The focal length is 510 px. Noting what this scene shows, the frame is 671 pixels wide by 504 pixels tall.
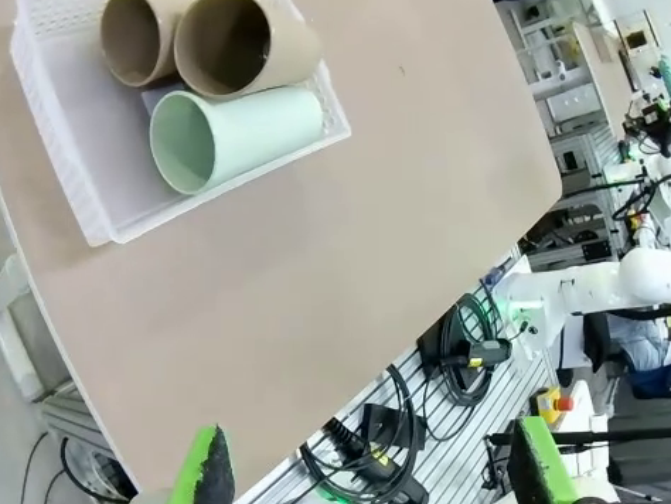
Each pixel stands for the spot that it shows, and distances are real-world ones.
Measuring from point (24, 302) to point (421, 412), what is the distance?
0.967 m

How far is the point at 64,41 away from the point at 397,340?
57.7 centimetres

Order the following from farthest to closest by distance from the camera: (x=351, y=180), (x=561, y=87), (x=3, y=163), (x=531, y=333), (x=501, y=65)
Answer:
(x=561, y=87), (x=501, y=65), (x=531, y=333), (x=351, y=180), (x=3, y=163)

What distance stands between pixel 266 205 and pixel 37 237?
27.8 cm

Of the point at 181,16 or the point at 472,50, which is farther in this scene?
the point at 472,50

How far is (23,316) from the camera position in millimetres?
1097

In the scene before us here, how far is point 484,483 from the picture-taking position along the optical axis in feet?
3.201

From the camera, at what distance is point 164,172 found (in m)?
0.434

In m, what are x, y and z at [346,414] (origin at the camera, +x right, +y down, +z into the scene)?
(0.016, 0.253, 0.776)

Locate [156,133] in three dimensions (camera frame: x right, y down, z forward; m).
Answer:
(-0.157, -0.105, 0.425)

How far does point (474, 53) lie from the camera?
4.402ft

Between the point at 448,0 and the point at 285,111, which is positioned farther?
the point at 448,0

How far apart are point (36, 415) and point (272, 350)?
0.904 m

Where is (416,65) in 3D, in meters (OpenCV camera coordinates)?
(0.168, -0.392, 1.021)

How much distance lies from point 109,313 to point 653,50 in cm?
417.8

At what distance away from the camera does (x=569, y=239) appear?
9.108 feet

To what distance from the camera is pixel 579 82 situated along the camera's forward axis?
9.584 feet

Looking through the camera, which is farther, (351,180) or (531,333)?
(531,333)

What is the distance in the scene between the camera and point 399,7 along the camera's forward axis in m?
1.039

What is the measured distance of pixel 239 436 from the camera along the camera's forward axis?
482 millimetres

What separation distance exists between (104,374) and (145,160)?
0.207m

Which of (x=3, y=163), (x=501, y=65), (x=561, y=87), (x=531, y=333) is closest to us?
(x=3, y=163)

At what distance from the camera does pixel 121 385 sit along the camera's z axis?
0.400 metres
